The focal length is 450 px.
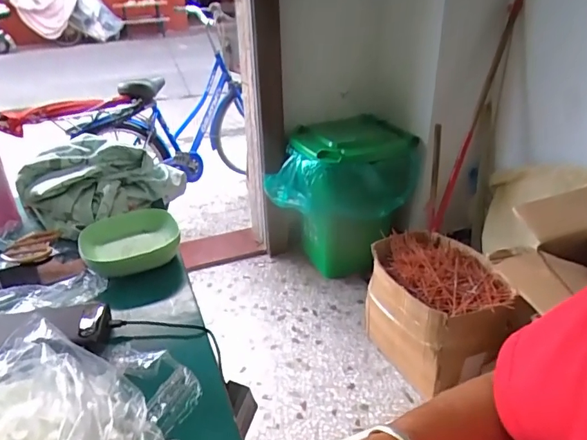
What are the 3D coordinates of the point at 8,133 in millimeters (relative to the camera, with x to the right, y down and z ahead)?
(-1026, -311, 1565)

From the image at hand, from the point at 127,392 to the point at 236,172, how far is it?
7.378 feet

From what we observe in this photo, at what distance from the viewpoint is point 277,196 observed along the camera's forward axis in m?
1.665

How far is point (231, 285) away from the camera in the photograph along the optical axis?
1.773 m

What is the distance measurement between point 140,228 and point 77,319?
0.212m

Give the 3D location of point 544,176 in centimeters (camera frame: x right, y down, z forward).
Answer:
(86.4, -15.0, 159.9)

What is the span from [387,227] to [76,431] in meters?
1.494

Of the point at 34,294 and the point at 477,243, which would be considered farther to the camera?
the point at 477,243

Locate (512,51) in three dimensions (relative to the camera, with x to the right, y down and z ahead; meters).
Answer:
(0.804, -0.622, 1.697)

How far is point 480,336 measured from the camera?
1.227 m

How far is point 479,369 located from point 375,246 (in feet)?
1.512

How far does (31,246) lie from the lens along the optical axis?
680 millimetres

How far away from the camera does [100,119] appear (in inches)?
69.94

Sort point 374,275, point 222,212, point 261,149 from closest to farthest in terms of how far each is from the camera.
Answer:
point 374,275, point 261,149, point 222,212

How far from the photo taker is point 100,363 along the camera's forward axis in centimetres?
44.0

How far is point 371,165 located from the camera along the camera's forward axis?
1.562m

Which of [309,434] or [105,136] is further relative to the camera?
[105,136]

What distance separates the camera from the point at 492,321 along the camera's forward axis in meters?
1.218

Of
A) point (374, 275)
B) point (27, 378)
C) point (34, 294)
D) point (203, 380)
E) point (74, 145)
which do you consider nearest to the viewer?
point (27, 378)

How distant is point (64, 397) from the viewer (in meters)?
0.395

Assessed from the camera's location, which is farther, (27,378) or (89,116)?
(89,116)

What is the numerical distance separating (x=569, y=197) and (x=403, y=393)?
73.0 cm

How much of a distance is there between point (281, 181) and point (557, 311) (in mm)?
1367
